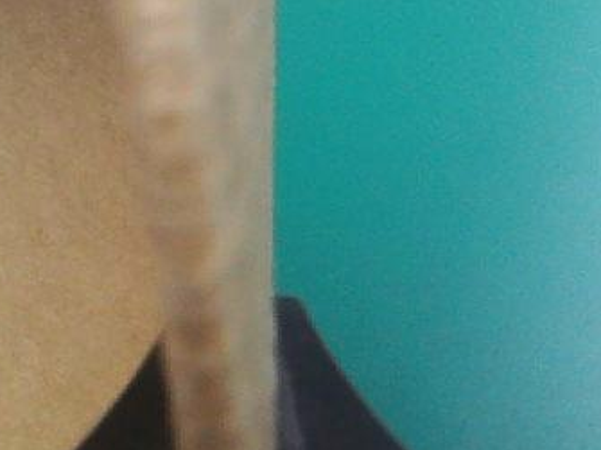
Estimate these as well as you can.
**Tell me how far into the scene the spot at pixel (296, 18) sits, measured from the camera.**
approximately 60.5 centimetres

**which of the spot at pixel (110, 422) and the spot at pixel (542, 427) does the camera see from farther away**
the spot at pixel (542, 427)

**How far does the camera sit from the spot at pixel (420, 275)?**
approximately 48.4 centimetres

**How far is the spot at pixel (456, 316) from me, looking through this camera?**
approximately 46.6 centimetres

**Camera distance of the spot at pixel (415, 406)?**
approximately 45.7 centimetres

**If I drew a straight line from the spot at pixel (296, 18) to the spot at pixel (420, 275), how long would it be?**
approximately 21.8 centimetres

**How far away does the spot at pixel (402, 440) sit from the point where this was shot?**
approximately 45.2 centimetres

